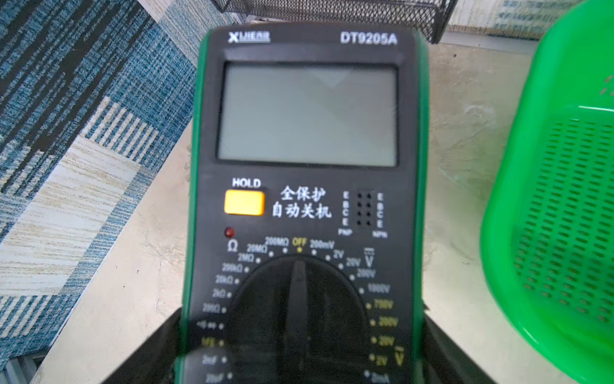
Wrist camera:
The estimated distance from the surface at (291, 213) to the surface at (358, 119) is 1.5 in.
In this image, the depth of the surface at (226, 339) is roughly 2.9 in.
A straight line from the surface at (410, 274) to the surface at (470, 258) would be 8.9 in long.
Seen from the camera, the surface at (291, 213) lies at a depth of 3.1 in.
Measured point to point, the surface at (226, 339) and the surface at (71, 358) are 18.8 in apart.
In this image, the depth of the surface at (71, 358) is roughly 14.0 in.
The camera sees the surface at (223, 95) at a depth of 3.3 in.
